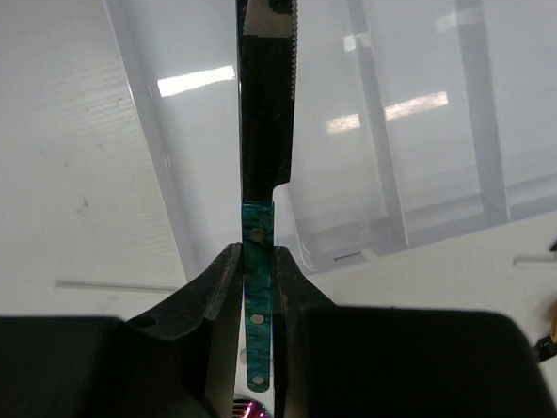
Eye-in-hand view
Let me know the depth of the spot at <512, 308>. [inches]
13.0 inches
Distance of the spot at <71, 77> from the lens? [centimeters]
26.8 centimeters
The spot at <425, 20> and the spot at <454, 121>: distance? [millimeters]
79 millimeters
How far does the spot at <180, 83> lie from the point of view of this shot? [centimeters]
27.1 centimeters
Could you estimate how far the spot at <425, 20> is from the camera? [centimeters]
27.4 centimeters
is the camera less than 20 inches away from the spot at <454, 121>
yes
